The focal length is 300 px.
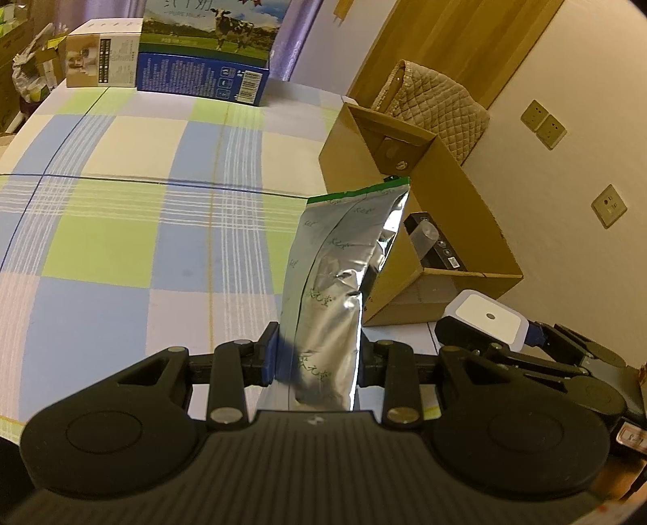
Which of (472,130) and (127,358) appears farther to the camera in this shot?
(472,130)

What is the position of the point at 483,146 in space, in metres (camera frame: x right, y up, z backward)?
(0.609, 0.396, -0.915)

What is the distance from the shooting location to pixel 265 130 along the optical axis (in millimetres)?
558

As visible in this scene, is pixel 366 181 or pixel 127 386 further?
pixel 366 181

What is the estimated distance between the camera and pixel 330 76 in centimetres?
94.1

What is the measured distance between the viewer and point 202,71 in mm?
503

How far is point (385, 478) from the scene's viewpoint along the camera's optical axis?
42 mm

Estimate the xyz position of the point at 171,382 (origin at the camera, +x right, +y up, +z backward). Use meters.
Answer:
(-0.039, -0.034, -0.070)

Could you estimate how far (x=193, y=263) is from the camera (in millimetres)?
346

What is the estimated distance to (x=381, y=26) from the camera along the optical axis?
2.104ft

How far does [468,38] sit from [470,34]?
20 mm

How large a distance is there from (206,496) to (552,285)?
94.5 cm

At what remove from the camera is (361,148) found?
0.397m

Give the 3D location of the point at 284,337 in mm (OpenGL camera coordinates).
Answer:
(-14, -35, -129)

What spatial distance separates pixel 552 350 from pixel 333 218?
0.672ft

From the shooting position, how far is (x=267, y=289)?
1.192 feet

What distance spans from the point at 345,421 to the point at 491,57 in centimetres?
109.5

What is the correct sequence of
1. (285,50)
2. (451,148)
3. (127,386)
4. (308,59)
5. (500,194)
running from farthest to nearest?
(285,50) > (308,59) > (451,148) > (500,194) > (127,386)

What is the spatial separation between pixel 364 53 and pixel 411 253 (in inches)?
28.70

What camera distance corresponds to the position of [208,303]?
0.324 m

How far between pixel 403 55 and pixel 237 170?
0.628 meters

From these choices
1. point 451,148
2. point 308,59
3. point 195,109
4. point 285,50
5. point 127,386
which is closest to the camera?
point 127,386

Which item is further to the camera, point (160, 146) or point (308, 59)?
point (308, 59)
